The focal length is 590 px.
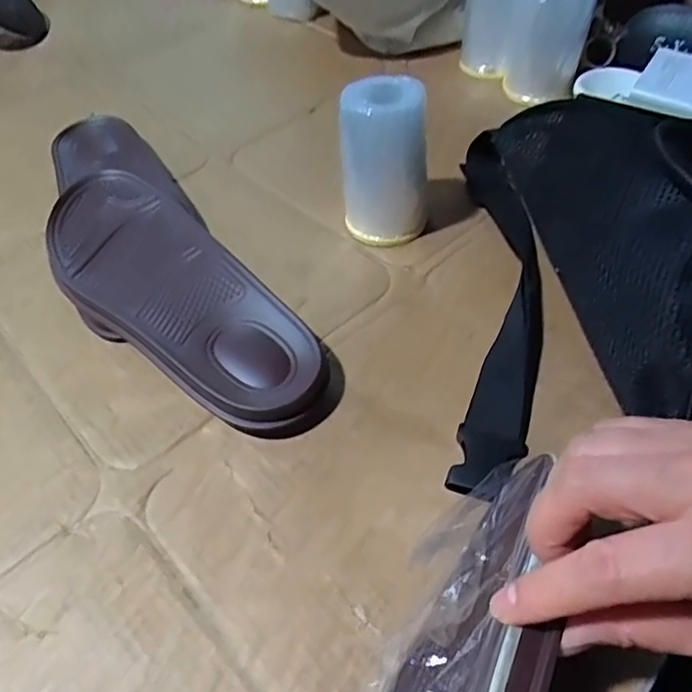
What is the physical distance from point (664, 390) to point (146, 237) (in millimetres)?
354

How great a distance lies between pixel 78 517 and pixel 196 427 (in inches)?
3.14

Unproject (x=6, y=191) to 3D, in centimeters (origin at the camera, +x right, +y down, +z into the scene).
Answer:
(-31.3, -14.2, 53.9)

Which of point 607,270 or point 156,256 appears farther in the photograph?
point 156,256

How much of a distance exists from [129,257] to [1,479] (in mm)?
165

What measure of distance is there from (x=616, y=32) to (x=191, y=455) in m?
0.54

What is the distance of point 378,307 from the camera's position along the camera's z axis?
1.363ft

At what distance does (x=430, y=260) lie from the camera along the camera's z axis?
1.466 feet

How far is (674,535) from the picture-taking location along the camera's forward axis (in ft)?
0.59

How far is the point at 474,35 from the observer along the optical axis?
665 mm

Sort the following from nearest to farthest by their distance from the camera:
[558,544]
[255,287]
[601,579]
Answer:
1. [601,579]
2. [558,544]
3. [255,287]

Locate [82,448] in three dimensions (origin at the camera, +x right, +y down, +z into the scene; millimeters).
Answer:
(-158, 62, 352)

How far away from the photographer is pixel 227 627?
28.9cm

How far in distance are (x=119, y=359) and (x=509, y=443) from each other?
0.26m

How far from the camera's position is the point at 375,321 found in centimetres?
41.0

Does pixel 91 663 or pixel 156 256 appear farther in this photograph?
pixel 156 256

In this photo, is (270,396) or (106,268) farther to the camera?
(106,268)

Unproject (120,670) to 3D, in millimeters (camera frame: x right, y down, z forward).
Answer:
(-105, 152, 274)

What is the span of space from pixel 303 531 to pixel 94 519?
117 millimetres

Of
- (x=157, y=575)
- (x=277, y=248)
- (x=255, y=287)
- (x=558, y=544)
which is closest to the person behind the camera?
(x=558, y=544)

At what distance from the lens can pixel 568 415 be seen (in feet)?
1.20

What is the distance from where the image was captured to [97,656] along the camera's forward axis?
0.28m

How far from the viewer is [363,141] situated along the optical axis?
407 mm
